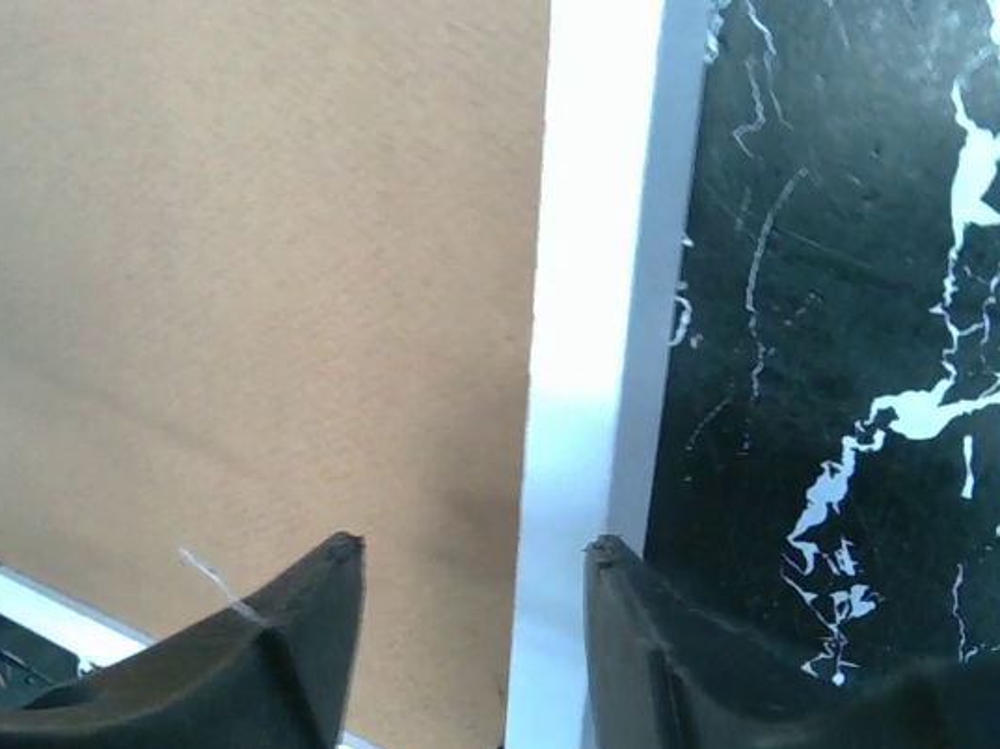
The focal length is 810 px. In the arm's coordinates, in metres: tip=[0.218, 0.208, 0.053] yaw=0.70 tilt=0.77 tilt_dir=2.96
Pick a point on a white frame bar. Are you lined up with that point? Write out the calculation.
White frame bar: pixel (628, 45)
Going straight down, the gripper lands at: (524, 516)
Gap right in the picture ≈ 0.020 m
Gap up in the picture ≈ 0.085 m
Picture right, in the arm's axes = (cos(yaw), sin(yaw)) = (cos(0.70), sin(0.70)) = (0.765, 0.644)
Picture up, in the arm's axes = (-sin(yaw), cos(yaw)) = (-0.644, 0.765)
Move = gap right × picture right + gap up × picture up = 0.020 × (0.765, 0.644) + 0.085 × (-0.644, 0.765) = (-0.039, 0.078) m
Target = tip + move = (0.218, 0.208) + (-0.039, 0.078) = (0.179, 0.286) m
Distance to move = √((-0.039)² + 0.078²) = 0.087 m
Lined up (within 0.02 m)? 0.087 ≥ 0.02, so no
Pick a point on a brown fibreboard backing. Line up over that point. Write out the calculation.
Brown fibreboard backing: pixel (162, 215)
Going straight down, the gripper lands at: (524, 516)
Gap right in the picture ≈ -0.101 m
Gap up in the picture ≈ 0.059 m
Picture right, in the arm's axes = (cos(yaw), sin(yaw)) = (cos(0.70), sin(0.70)) = (0.765, 0.644)
Picture up, in the arm's axes = (-sin(yaw), cos(yaw)) = (-0.644, 0.765)
Move = gap right × picture right + gap up × picture up = -0.101 × (0.765, 0.644) + 0.059 × (-0.644, 0.765) = (-0.115, -0.020) m
Target = tip + move = (0.218, 0.208) + (-0.115, -0.020) = (0.103, 0.188) m
Distance to move = √((-0.115)² + (-0.020)²) = 0.117 m
Lined up to begin with (within 0.02 m)? 0.117 ≥ 0.02, so no
